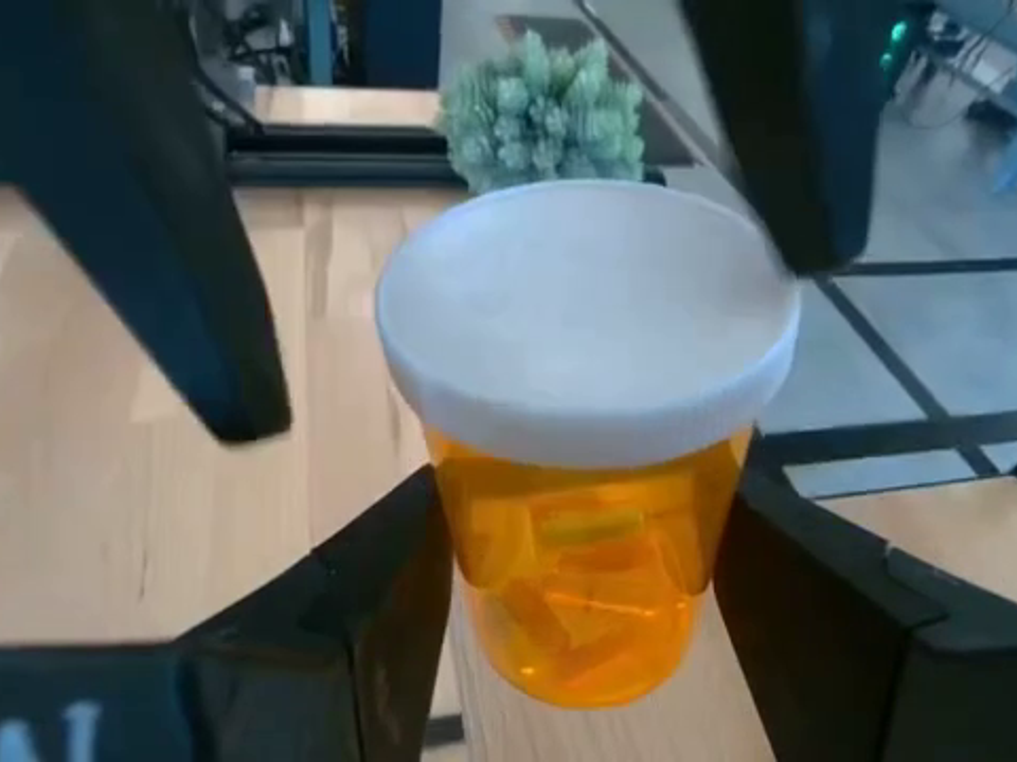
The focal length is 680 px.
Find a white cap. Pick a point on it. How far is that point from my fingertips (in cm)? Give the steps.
Where the fingertips would meet: pixel (592, 493), depth ≈ 10.9 cm
White cap: pixel (592, 297), depth ≈ 8.3 cm
Forward = object depth - fingertip depth = 8.3 - 10.9 = -2.6 cm
Right of the fingertips ≈ -0.3 cm
Down from the fingertips ≈ -2.8 cm
Straight-line distance = sqrt(forward^2 + right^2 + down^2) = sqrt((-2.6)^2 + (-0.3)^2 + (-2.8)^2) = 3.8 cm
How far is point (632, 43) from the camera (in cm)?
331.7
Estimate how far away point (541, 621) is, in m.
0.10
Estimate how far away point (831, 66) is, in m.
0.07
